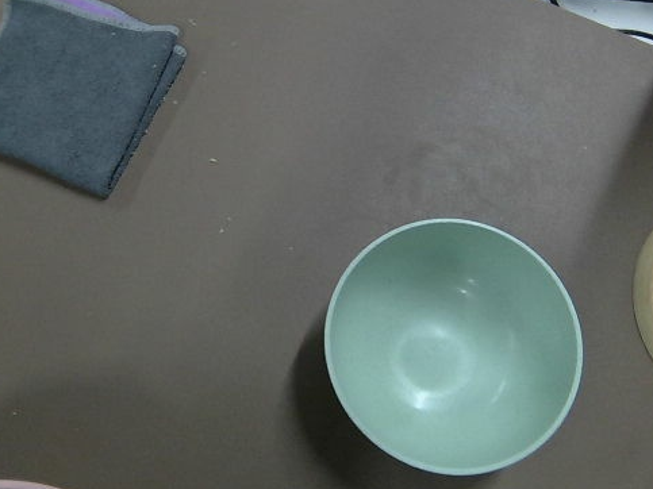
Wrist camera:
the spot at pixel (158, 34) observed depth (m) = 0.425
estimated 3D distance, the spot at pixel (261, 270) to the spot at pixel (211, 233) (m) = 0.041
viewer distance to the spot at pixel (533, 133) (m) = 0.427
